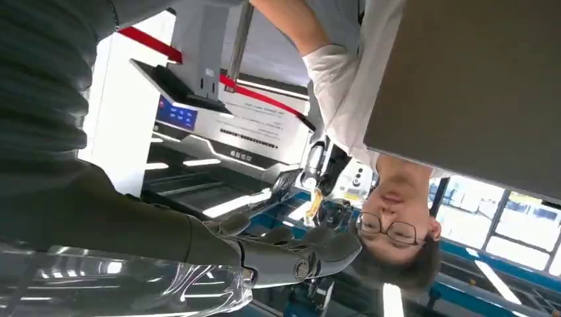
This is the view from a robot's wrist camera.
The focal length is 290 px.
what is distance of the point at column 251, row 107 to the camera
No need to be exact.
Answer:
Close to 25 feet.
Compute the depth of the point at column 274, row 117 in camera coordinates. No need to be exact.
Answer:
Its depth is about 25 feet.
What's the range from the camera to the point at column 188, row 100? No need to be exact.
Answer:
Roughly 4 feet from the viewpoint.
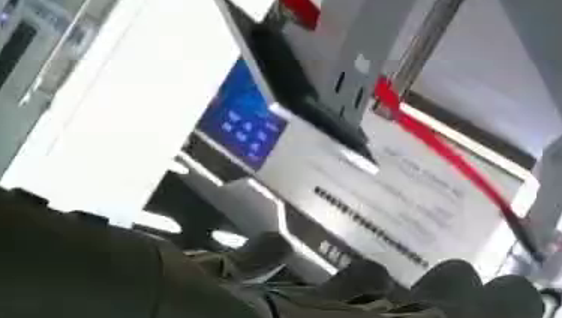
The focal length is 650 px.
what is distance of the point at column 406, row 266 to the camera
No need to be exact.
Answer:
Close to 25 feet.
Compute the depth of the point at column 459, row 227 in camera coordinates. No need to be exact.
Answer:
Its depth is about 24 feet.
What's the range from the camera to the point at column 164, row 147? No need to be exact.
Answer:
Roughly 13 feet from the viewpoint.
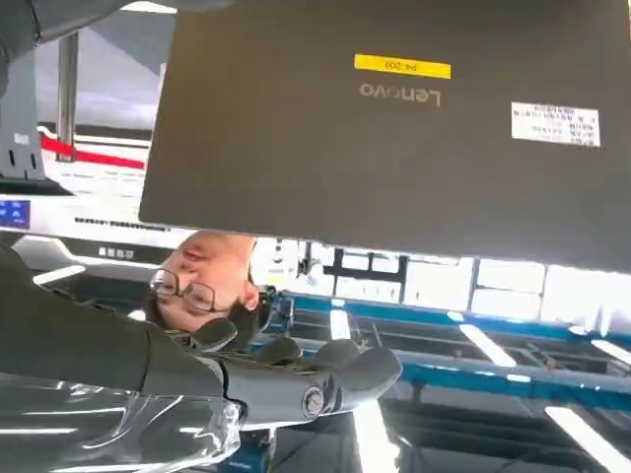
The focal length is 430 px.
what is distance of the point at column 352, row 242 to the camera
No need to be exact.
Answer:
Close to 1 foot.
Compute the depth of the point at column 577, row 224 in camera coordinates. No need to be exact.
Answer:
Its depth is about 1 foot.
What's the range from the camera to the point at column 452, row 136? No need to be exact.
Answer:
Roughly 1 foot from the viewpoint.
